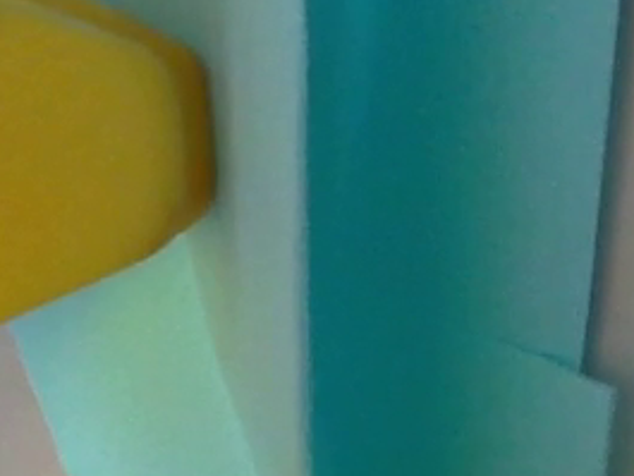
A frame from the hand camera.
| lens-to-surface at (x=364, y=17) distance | 8.0 centimeters |
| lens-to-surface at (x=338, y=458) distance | 8.8 centimeters |
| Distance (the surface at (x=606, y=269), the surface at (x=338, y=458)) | 3.2 centimeters |
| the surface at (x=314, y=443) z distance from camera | 9.0 centimeters |
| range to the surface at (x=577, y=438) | 7.3 centimeters |
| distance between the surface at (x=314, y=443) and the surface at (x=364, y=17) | 4.0 centimeters |
